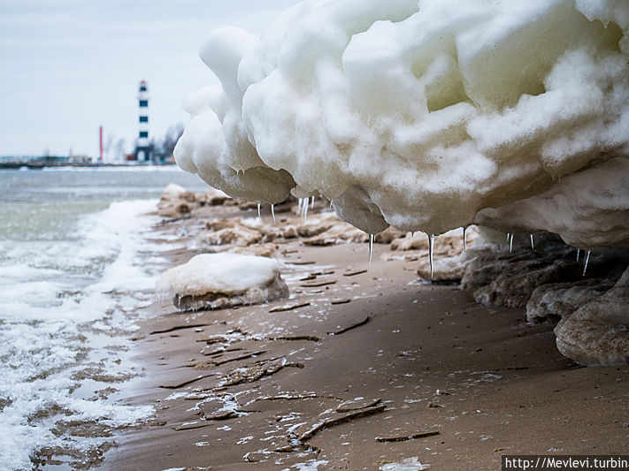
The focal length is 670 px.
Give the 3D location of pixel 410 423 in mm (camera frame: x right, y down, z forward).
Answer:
(416, 821, 2941)

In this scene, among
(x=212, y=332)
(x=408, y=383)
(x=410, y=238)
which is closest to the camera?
(x=408, y=383)

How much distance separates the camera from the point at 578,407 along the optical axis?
275 cm

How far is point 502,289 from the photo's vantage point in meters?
4.96

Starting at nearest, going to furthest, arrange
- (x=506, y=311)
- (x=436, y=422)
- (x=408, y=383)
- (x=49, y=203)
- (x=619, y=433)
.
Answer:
(x=619, y=433) < (x=436, y=422) < (x=408, y=383) < (x=506, y=311) < (x=49, y=203)

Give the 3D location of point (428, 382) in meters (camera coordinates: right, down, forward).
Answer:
(0.60, 0.77, 3.55)

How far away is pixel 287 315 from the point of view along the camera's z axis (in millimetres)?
5767

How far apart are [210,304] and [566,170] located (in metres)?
4.09

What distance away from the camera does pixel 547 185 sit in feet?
11.0

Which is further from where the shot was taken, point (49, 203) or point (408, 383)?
point (49, 203)

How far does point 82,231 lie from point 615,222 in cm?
1565

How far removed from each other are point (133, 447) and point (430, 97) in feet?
7.40

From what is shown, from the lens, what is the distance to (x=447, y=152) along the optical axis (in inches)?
120

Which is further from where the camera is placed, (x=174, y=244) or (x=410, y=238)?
(x=174, y=244)

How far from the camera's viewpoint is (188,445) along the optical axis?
3227 millimetres

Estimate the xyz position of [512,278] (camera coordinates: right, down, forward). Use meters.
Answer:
(1.47, 0.32, 5.01)

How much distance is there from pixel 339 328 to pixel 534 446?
2.68m

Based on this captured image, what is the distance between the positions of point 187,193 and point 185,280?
18.0m

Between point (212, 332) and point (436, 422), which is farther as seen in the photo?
point (212, 332)

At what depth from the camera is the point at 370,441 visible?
9.20 ft

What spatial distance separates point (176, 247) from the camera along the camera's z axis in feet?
41.4

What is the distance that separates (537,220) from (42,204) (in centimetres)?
2843

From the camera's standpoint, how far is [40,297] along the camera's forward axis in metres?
7.70
